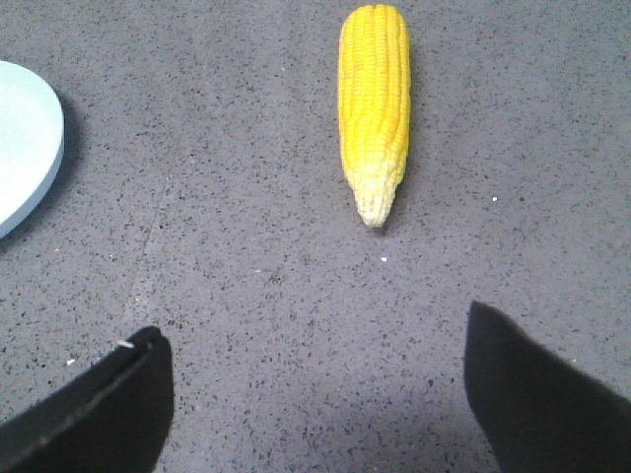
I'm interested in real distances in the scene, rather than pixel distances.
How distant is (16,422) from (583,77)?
0.42 meters

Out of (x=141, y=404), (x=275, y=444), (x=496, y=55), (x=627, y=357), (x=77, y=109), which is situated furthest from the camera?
(x=496, y=55)

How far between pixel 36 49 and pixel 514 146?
38.7 centimetres

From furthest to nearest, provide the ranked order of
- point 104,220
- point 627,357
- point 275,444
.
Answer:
1. point 104,220
2. point 627,357
3. point 275,444

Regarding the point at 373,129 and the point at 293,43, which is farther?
the point at 293,43

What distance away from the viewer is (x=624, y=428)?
0.07 m

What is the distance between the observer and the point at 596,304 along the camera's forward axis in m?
0.28

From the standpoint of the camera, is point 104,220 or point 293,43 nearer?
point 104,220

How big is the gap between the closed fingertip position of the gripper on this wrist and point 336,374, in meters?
0.15

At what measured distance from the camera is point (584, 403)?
0.249 ft

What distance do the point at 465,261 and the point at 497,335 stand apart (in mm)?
203

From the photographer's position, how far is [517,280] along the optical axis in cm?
28.9

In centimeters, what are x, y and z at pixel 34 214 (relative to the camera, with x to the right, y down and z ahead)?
(-18.2, -0.7, 32.0)

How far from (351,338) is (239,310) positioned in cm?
6.6

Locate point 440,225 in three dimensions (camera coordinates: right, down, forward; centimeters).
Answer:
(8.2, 0.0, 31.0)

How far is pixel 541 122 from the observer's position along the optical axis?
356 millimetres

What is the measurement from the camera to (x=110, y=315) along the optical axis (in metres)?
0.28

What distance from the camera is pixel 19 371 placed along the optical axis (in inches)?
10.43

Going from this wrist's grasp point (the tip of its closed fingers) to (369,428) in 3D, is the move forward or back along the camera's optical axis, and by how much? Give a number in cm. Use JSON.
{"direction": "forward", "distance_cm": 13.1}

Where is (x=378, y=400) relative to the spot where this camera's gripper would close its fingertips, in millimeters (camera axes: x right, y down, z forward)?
(31, 60, 138)

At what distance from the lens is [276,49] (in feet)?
1.32

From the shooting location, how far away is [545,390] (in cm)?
8.2

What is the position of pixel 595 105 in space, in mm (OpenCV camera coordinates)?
(210, -88, 363)

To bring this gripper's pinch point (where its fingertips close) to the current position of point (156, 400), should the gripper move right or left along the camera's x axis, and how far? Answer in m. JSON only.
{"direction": "left", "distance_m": 0.036}

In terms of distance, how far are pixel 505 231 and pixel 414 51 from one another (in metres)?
0.18

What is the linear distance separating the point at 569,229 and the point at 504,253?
47 mm

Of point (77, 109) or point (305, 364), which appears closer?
point (305, 364)
